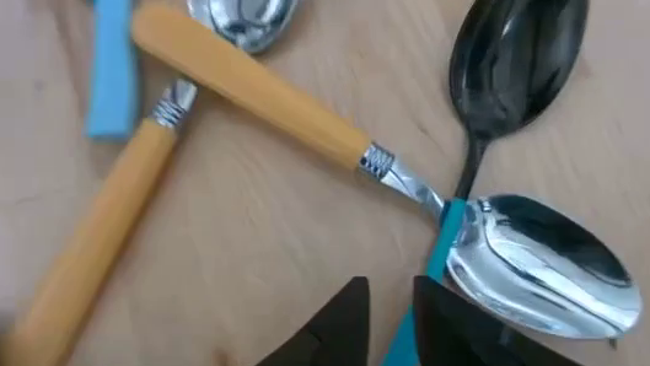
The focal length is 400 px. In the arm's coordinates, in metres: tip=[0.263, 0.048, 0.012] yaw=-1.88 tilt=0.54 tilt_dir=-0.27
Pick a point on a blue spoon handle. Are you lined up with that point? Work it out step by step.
Blue spoon handle: at (388, 364)
Where the gripper would land: (385, 291)
Error right in the picture: about 0.000 m
Error up in the picture: about -0.022 m
Picture right, in the arm's axes = (cos(yaw), sin(yaw)) = (cos(-1.88), sin(-1.88)) = (-0.304, -0.953)
Picture up, in the arm's axes = (-sin(yaw), cos(yaw)) = (0.953, -0.304)
Move = error right * picture right + error up * picture up = 0.000 * (-0.304, -0.953) + (-0.022) * (0.953, -0.304) = (-0.021, 0.007) m
Target = tip + move = (0.263, 0.048) + (-0.021, 0.007) = (0.242, 0.055) m
Length of the move = sqrt((-0.021)^2 + 0.007^2) = 0.022 m
Lined up (within 0.02 m)? 0.022 >= 0.02, so no
